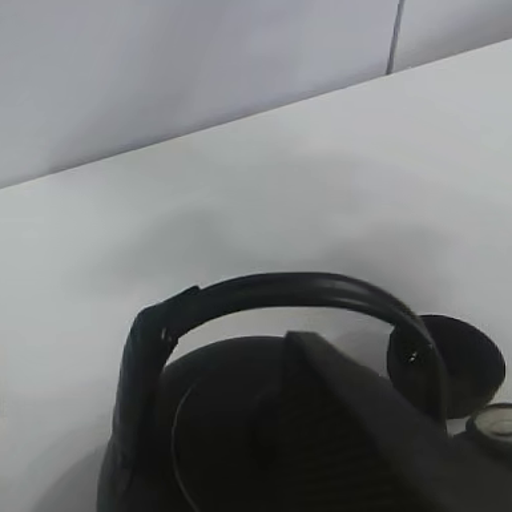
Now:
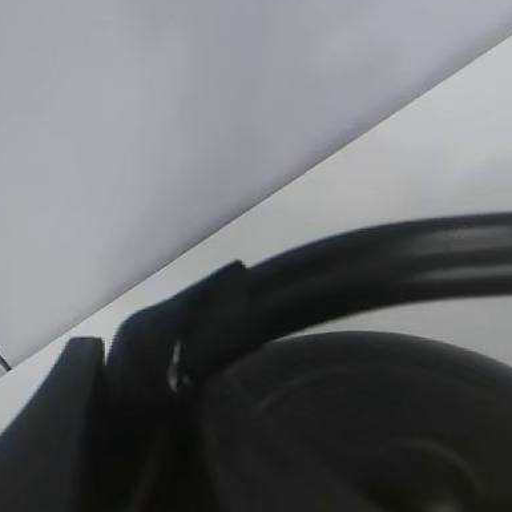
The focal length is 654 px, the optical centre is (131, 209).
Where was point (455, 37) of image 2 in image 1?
[334, 67]
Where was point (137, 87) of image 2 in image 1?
[118, 19]
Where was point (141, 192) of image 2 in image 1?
[94, 98]
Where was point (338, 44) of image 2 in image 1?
[258, 41]
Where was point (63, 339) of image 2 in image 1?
[2, 191]
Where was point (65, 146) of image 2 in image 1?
[55, 44]
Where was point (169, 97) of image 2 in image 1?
[136, 35]
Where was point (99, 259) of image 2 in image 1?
[48, 139]
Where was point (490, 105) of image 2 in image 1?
[341, 117]
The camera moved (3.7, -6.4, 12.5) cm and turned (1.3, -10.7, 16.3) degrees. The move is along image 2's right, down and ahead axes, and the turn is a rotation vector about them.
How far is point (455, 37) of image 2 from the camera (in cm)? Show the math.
In image 1: (334, 67)
Lens distortion: small
Without the rotation = (334, 67) rotated by (-1.3, 10.7, -16.3) degrees = (423, 0)
Disparity in y = 0 - 37 = -37 px
Pixels from centre = 0 - 209 = -209 px
Depth = (focal length · move down - pixels from centre · move ahead) / disparity = (654 · (-6.4) - (-209) · 12.5) / (-37) = (-4185.6 - (-2612.5)) / (-37) = -1573.1 / (-37) = 42.5 cm
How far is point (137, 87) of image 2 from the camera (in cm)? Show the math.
In image 1: (118, 19)
Lens distortion: small
Without the rotation = (118, 19) rotated by (-1.3, 10.7, -16.3) degrees = (188, 28)
Disparity in y = 28 - 87 = -59 px
Pixels from centre = 28 - 209 = -181 px
Depth = (focal length · move down - pixels from centre · move ahead) / disparity = (654 · (-6.4) - (-181) · 12.5) / (-59) = (-4185.6 - (-2262.5)) / (-59) = -1923.1 / (-59) = 32.6 cm
